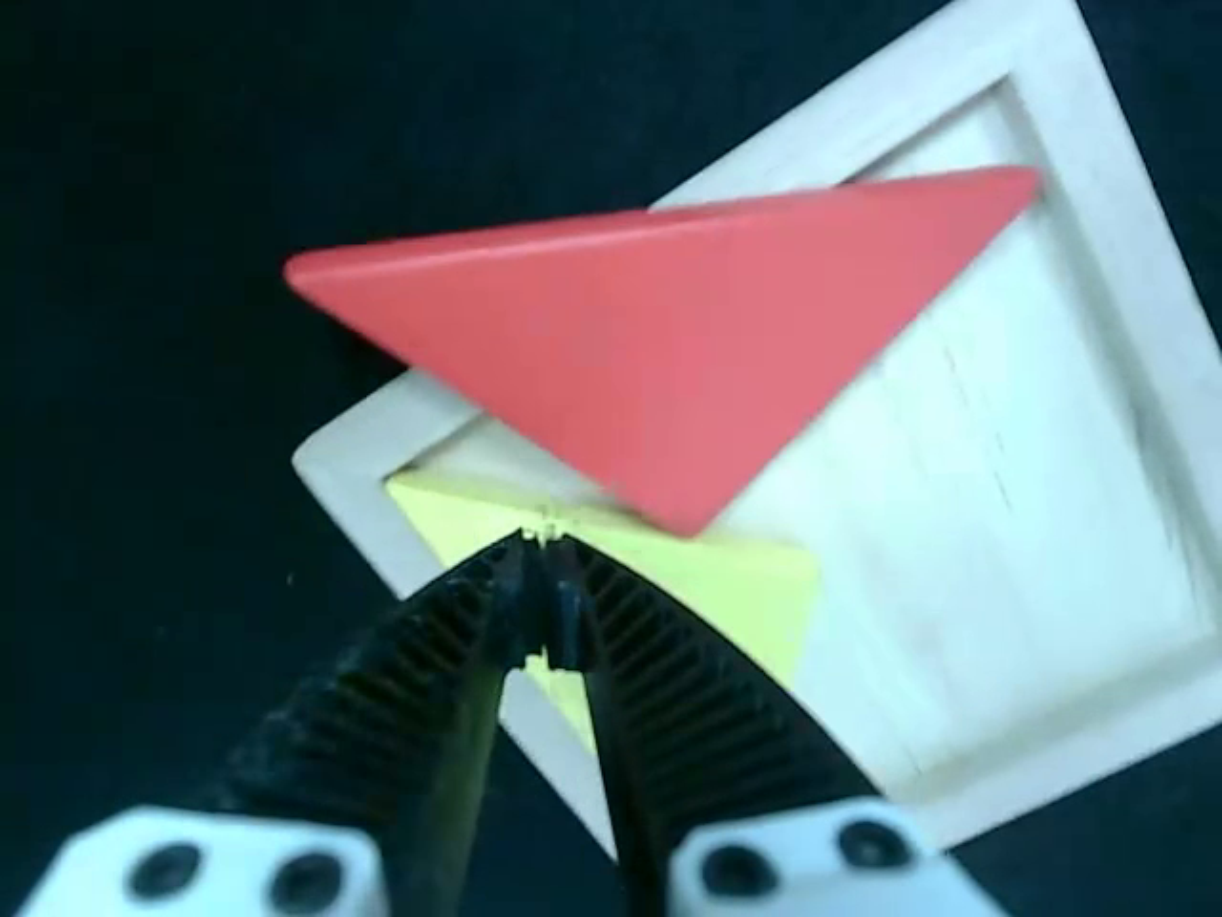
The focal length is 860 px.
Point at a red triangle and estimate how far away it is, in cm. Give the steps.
Location: (650, 335)
Opposite edges: (660, 211), (698, 529)
Apparent size = sqrt((698 - 660)^2 + (529 - 211)^2) = 320 px
Real size ≈ 4.7 cm
Distance from the camera = focal length * real size / apparent size = 860 * 4.7 / 320 = 12.6 cm
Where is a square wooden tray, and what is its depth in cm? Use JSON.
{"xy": [993, 459], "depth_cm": 13.8}
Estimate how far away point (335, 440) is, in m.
0.130
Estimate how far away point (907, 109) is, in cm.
11.5
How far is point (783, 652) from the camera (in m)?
0.142
